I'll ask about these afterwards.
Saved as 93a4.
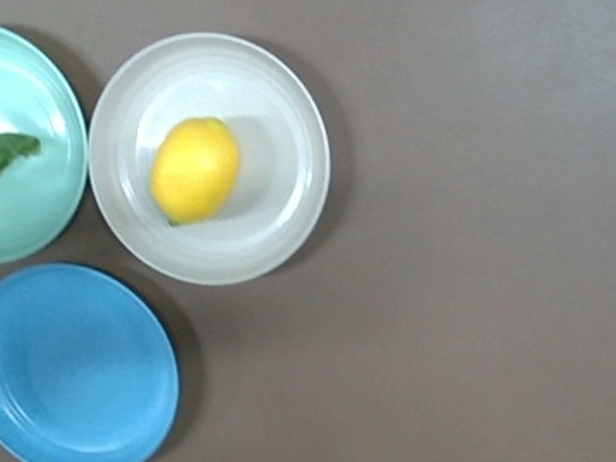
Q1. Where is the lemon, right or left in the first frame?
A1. left

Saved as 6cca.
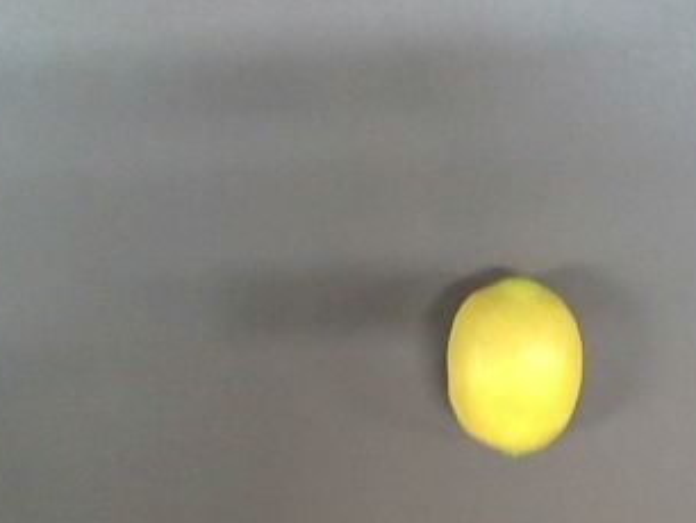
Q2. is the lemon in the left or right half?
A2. right

